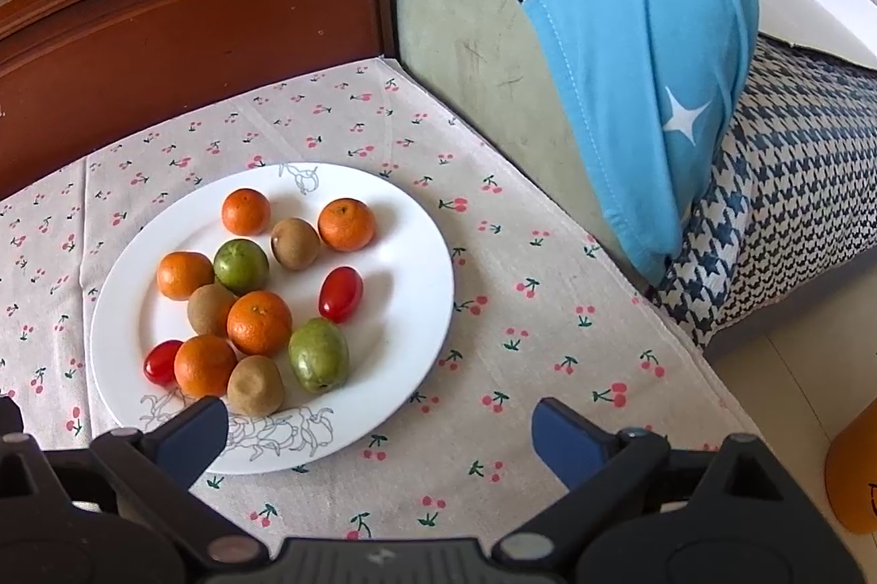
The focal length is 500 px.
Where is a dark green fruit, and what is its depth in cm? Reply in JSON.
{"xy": [317, 344], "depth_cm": 21.6}
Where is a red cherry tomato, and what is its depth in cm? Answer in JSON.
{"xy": [343, 286], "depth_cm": 24.6}
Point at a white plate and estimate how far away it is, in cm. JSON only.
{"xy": [395, 332], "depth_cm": 24.0}
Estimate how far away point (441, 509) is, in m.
0.19
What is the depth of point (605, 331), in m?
0.23
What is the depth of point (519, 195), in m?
0.29
